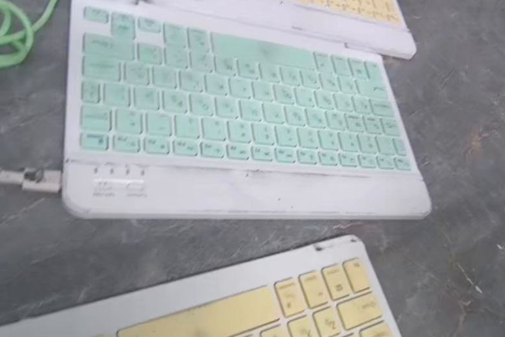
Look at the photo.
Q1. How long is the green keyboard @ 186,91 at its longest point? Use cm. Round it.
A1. 23 cm

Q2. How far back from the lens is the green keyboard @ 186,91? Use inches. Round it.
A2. 11 in

